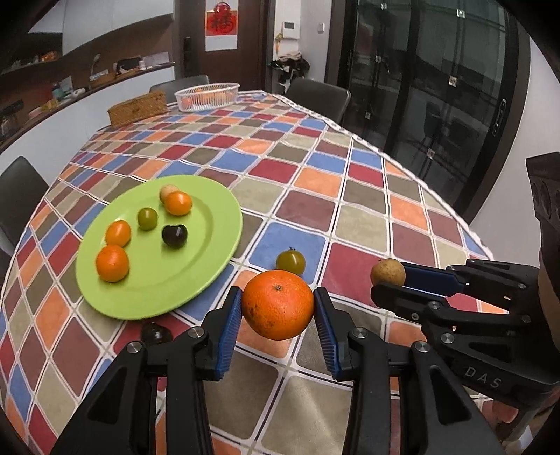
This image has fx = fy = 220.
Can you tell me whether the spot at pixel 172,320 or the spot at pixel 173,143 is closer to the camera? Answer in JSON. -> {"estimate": "spot at pixel 172,320"}
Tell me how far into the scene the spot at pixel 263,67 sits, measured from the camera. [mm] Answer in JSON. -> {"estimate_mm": 1767}
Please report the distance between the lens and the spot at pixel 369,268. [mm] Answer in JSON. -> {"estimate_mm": 218}
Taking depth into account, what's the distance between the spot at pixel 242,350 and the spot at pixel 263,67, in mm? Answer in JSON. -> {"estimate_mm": 2507}
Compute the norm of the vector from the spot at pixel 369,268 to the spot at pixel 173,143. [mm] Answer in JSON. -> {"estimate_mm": 480}
